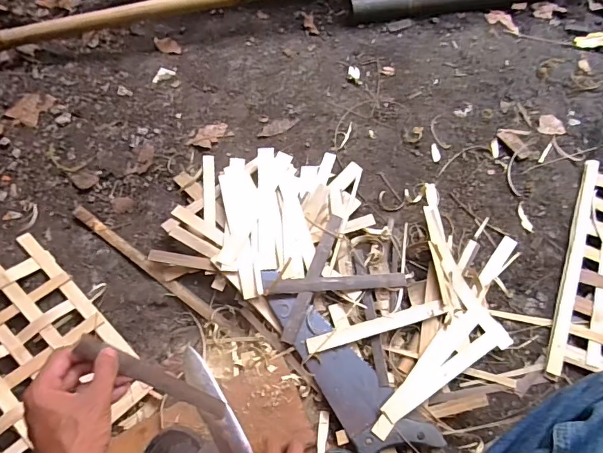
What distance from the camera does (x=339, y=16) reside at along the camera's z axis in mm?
955

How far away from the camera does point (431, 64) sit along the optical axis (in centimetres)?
90.5

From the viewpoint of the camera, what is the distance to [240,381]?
0.623 m

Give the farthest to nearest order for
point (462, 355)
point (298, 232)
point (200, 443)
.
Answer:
1. point (298, 232)
2. point (462, 355)
3. point (200, 443)

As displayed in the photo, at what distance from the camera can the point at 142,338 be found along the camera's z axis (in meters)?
0.703

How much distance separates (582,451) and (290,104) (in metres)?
0.717

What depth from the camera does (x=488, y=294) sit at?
2.344 feet

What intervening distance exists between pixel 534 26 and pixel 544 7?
0.181 ft

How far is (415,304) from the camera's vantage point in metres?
0.693

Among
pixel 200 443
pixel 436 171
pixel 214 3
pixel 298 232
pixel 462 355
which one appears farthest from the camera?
pixel 214 3

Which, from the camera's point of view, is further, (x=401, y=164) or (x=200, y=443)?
(x=401, y=164)

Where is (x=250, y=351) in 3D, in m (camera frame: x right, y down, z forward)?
(-0.078, 0.193, 0.669)

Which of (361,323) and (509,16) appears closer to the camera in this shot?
(361,323)

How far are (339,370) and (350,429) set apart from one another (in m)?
0.082

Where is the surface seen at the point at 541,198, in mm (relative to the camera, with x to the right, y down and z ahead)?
(426, -49, 773)

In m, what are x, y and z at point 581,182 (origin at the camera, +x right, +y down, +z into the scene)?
(0.498, -0.078, 0.775)

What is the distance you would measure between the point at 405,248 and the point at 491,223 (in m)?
0.173

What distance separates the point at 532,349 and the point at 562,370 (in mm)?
49

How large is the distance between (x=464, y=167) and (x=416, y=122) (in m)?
0.126

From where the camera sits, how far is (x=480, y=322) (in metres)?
0.666

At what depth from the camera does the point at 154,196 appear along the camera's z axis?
31.12 inches

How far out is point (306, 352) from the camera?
63.8cm

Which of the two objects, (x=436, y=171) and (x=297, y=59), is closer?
(x=436, y=171)
